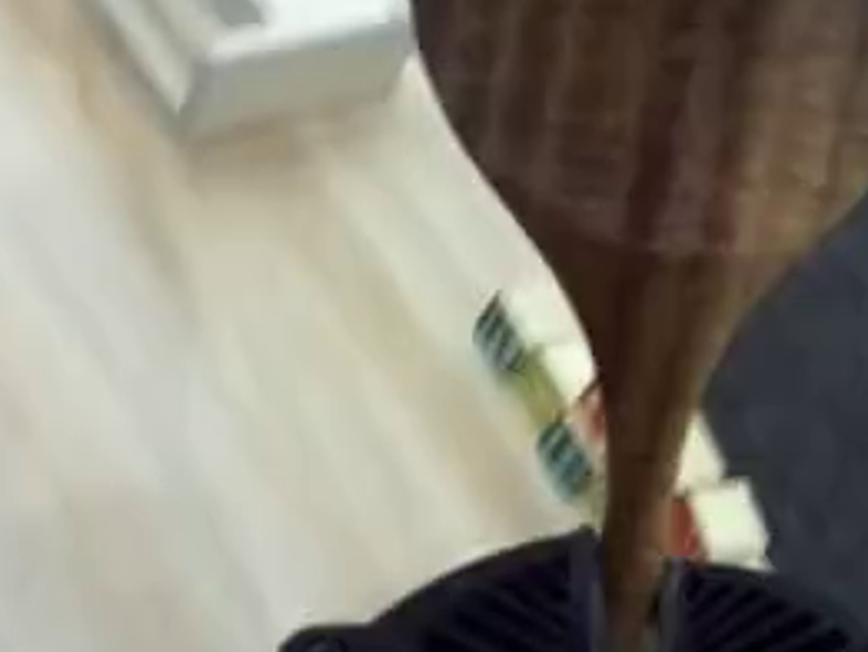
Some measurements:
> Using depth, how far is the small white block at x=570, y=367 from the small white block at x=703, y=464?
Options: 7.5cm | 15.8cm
7.5cm
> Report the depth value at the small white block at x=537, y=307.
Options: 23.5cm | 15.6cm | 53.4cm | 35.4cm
53.4cm
